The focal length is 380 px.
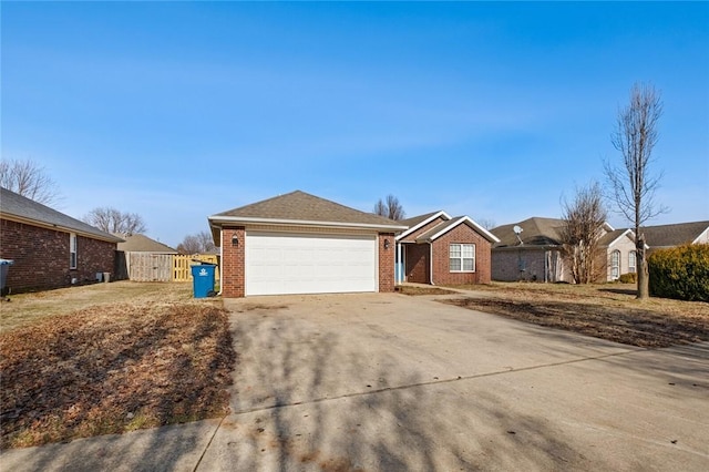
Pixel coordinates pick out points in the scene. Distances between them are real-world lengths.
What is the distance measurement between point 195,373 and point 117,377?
87cm

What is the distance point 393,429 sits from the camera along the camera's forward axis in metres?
3.26

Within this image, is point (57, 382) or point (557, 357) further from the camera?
point (557, 357)

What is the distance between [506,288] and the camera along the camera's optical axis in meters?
18.7

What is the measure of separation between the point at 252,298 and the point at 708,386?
1101cm

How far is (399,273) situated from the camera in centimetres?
2327

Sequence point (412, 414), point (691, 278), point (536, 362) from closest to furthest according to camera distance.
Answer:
point (412, 414) → point (536, 362) → point (691, 278)

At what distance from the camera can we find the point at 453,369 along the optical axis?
16.6 ft

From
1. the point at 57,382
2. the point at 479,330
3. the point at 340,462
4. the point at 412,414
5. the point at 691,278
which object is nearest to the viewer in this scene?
the point at 340,462

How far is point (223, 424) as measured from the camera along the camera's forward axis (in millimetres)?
3344

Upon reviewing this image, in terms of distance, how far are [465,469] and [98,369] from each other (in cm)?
457

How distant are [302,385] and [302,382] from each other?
0.07 m

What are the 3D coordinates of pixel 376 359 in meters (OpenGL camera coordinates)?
(0.31, -1.77, -5.48)

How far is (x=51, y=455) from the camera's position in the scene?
2.81m

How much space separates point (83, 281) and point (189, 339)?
17051 mm

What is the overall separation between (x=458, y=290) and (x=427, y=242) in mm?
4635

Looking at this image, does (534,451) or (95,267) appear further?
(95,267)

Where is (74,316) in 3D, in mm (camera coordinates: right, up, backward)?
(-6384, -1833, -8734)

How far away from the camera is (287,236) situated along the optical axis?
1369 cm

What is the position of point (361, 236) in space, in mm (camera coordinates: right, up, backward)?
(279, -21, -14852)

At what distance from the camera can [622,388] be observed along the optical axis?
438cm

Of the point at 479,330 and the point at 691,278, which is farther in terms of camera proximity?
the point at 691,278

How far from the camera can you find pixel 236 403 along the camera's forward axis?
3.82 metres
